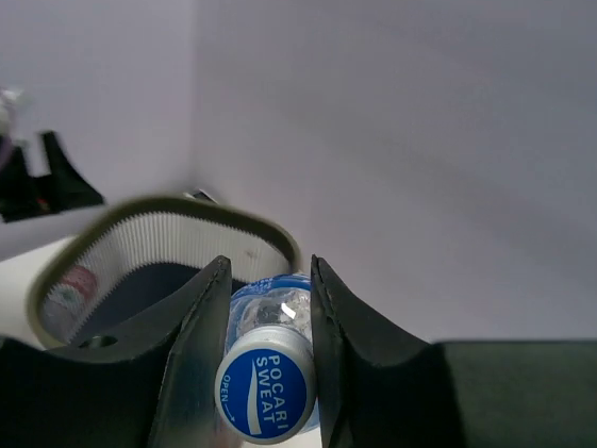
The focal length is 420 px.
<question>What depth does the camera see the spot at <519, 115> at? Roughly is fine.</question>
<answer>Roughly 20 inches</answer>
<question>What depth does the camera see the spot at <481, 4> at? Roughly is fine.</question>
<answer>Roughly 19 inches</answer>
<question>What depth does the camera see the spot at <363, 37> at? Roughly is fine.</question>
<answer>Roughly 24 inches</answer>
<question>What depth does the camera see the spot at <66, 325> at? Roughly is fine.</question>
<answer>Roughly 17 inches</answer>
<question>What depth does the camera see the spot at <581, 0> at? Roughly is fine.</question>
<answer>Roughly 17 inches</answer>
<question>What depth does the camera see the spot at <531, 95> at? Roughly is fine.</question>
<answer>Roughly 19 inches</answer>
